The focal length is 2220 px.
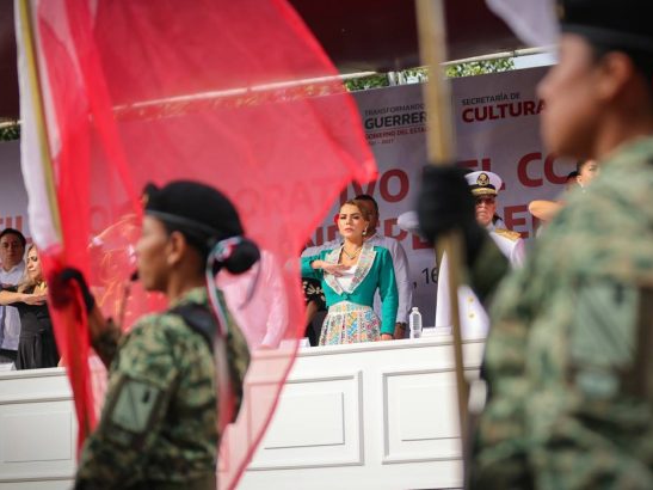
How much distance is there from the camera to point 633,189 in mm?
3629

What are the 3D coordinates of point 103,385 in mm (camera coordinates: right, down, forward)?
(-707, 444, 7030)

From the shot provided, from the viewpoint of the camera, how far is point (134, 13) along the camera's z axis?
817 cm

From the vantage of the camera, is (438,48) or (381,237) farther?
(381,237)

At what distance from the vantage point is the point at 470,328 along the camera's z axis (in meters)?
13.5

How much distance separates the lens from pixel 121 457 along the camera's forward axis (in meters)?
5.54

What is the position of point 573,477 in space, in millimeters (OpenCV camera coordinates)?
(385, 362, 3449)

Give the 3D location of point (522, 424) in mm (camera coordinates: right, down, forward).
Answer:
(325, 298, 3674)

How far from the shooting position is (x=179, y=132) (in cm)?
781

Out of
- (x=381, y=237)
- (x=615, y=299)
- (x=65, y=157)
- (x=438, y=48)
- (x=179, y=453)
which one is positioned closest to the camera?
(x=615, y=299)

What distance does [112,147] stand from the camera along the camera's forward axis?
24.3 feet

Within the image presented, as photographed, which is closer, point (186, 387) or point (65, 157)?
point (186, 387)

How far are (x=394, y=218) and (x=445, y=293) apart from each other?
4707mm

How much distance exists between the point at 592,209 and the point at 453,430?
31.5 feet

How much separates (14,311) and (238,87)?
9084 millimetres

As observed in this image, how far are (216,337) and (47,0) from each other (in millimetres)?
2002

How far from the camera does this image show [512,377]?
3.76 m

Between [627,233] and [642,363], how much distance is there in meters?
0.21

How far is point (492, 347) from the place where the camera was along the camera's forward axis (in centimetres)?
382

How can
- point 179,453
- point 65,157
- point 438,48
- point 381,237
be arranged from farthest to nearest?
point 381,237
point 65,157
point 179,453
point 438,48

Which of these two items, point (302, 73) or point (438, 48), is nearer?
point (438, 48)

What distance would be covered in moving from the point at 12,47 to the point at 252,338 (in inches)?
434

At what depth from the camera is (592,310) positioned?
343 cm
